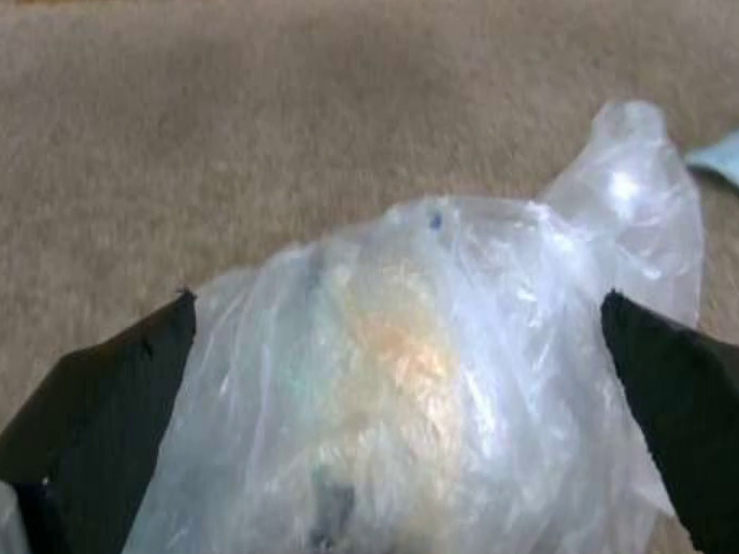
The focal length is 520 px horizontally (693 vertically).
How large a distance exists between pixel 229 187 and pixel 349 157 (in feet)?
0.21

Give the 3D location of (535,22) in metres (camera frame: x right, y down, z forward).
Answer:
(0.131, -0.151, 0.424)

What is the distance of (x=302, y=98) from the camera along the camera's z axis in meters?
0.34

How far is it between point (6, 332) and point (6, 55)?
0.906ft

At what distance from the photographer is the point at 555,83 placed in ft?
1.14

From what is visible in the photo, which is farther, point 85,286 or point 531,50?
point 531,50

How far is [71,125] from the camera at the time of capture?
320 mm

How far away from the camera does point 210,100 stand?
0.34 m

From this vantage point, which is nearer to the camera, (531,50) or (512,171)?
(512,171)

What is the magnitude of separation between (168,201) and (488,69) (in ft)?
0.73

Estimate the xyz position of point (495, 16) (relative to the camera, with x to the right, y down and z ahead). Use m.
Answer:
(0.102, -0.157, 0.434)

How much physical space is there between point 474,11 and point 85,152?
31.2cm

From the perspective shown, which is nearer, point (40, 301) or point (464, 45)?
point (40, 301)

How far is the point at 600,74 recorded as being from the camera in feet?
1.17

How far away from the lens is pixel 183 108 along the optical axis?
0.33 meters

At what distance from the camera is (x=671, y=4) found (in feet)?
1.48

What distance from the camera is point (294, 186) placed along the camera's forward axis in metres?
0.27
